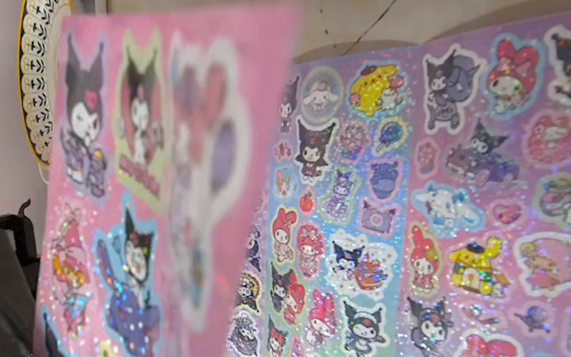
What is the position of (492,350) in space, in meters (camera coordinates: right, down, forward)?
(0.079, 0.065, 0.210)

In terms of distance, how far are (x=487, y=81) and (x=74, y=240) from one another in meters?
0.17

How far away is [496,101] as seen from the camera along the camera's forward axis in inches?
8.28

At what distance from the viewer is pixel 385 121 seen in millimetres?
246

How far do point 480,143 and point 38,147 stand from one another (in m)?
0.49

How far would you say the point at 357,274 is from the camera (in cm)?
25.5

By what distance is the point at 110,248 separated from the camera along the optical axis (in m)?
0.09

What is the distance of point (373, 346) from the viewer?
25.0cm

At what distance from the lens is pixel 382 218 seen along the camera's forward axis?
24.6 centimetres

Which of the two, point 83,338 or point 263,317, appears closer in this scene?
point 83,338

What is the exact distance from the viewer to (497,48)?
0.21 metres

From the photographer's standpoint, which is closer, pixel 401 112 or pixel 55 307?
pixel 55 307

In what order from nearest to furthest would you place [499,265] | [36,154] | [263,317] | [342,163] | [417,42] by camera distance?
1. [499,265]
2. [417,42]
3. [342,163]
4. [263,317]
5. [36,154]

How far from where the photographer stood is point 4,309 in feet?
0.40

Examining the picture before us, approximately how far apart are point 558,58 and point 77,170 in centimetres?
17.0

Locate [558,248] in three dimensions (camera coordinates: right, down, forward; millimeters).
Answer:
(92, 25, 198)

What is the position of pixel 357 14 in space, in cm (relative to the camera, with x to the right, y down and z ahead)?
(3.1, -7.3, 25.9)

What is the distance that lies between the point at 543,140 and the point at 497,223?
31 mm

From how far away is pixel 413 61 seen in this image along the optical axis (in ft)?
0.78

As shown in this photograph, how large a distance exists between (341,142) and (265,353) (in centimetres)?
13.7

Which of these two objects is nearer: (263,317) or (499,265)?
(499,265)

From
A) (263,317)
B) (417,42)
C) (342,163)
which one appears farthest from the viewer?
(263,317)

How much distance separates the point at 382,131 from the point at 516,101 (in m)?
0.06
